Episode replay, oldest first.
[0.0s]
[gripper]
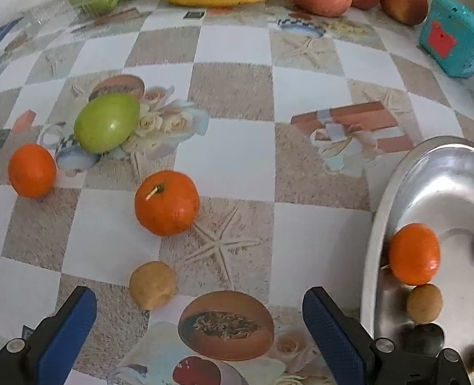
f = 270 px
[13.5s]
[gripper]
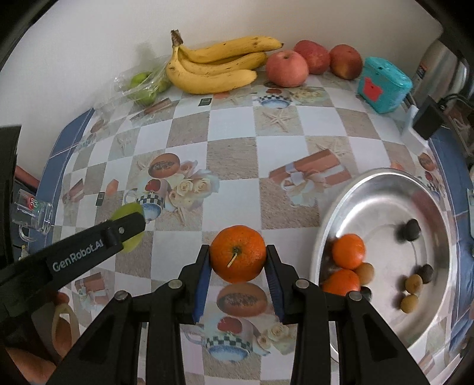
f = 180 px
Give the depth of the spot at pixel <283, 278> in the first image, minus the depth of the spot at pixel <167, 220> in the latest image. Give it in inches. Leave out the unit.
-2.7
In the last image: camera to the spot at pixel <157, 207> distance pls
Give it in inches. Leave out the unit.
8.8
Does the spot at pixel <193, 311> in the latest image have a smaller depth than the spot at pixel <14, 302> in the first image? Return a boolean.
True
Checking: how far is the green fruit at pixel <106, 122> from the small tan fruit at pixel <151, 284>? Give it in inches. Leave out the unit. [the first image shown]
4.2
